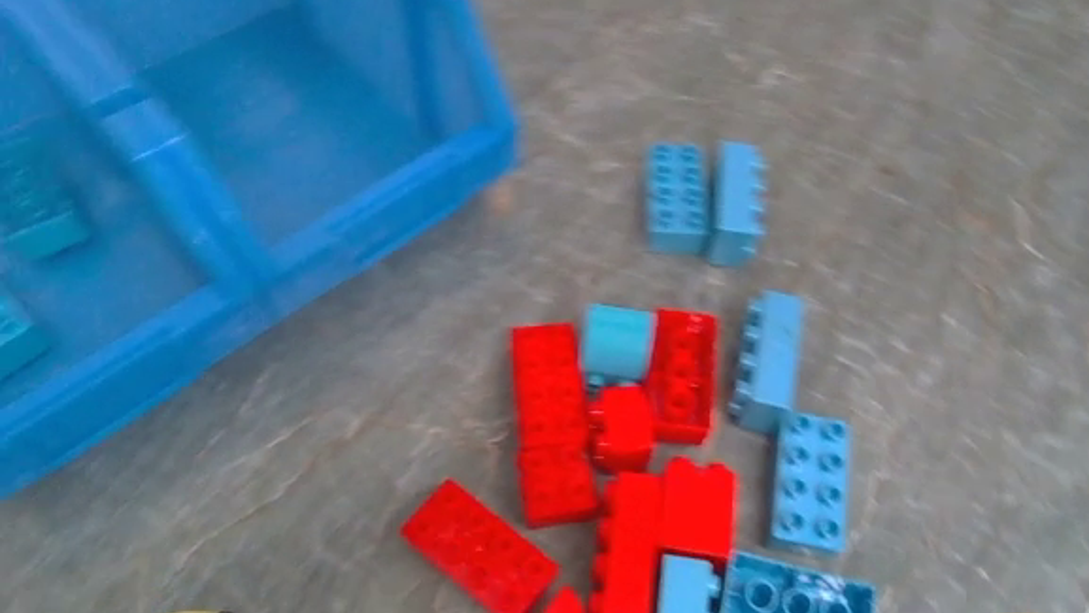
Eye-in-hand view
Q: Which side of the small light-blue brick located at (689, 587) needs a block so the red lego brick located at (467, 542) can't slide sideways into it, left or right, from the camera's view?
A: left
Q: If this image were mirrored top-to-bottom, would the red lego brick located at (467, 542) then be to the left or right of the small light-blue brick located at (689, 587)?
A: left
